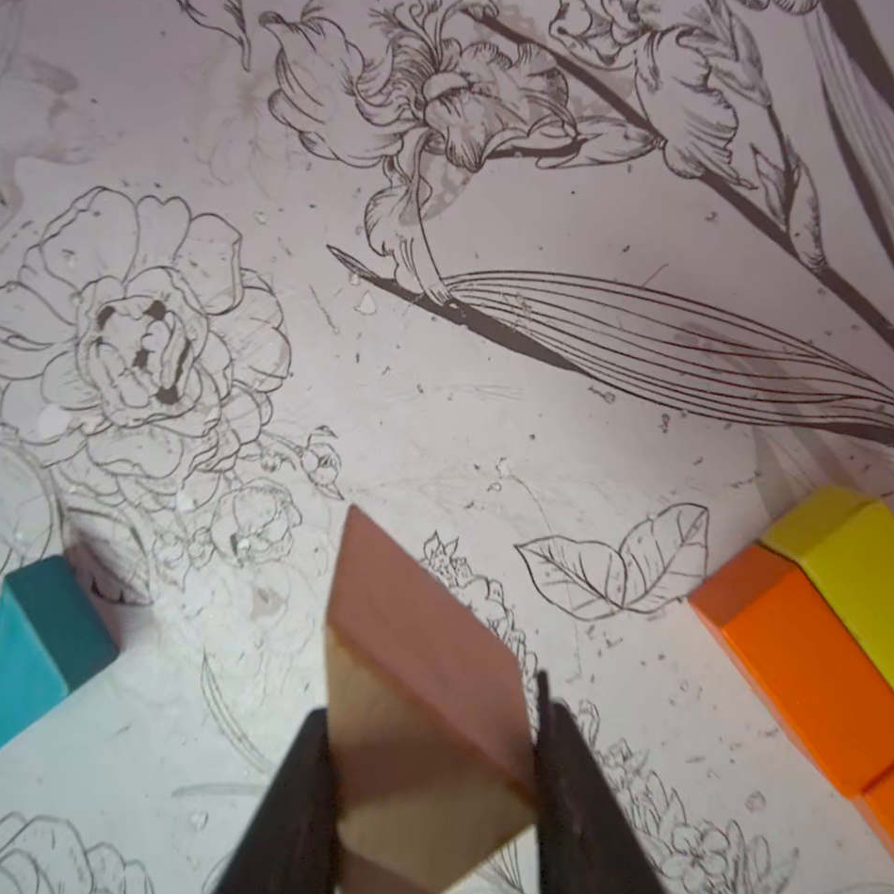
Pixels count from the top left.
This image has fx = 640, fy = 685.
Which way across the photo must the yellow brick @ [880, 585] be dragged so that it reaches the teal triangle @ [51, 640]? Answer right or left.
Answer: left
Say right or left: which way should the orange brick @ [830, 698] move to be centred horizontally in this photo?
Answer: left
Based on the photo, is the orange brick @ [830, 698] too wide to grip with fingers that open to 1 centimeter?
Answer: yes
